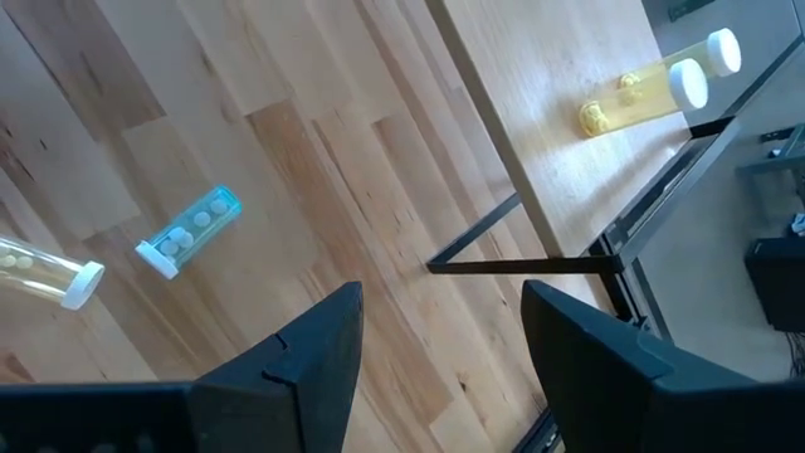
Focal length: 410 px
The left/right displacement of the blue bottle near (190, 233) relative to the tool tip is 15.3 centimeters to the left.
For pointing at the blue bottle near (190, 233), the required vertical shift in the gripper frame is down.
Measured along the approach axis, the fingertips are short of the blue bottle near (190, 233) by 14.7 centimeters.
